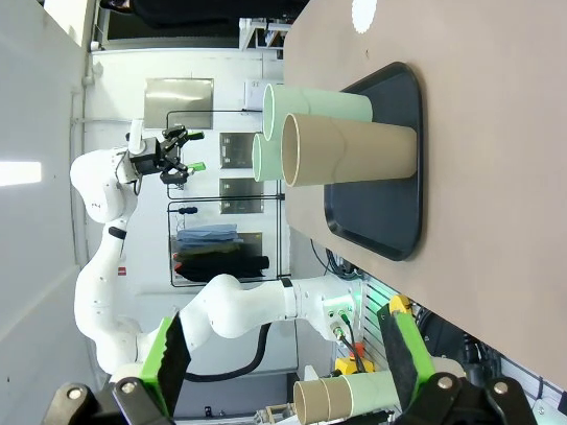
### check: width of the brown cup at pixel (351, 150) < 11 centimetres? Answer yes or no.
yes

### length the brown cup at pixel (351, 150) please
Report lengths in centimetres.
16.9 centimetres

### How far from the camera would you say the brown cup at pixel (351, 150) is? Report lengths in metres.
0.411 metres

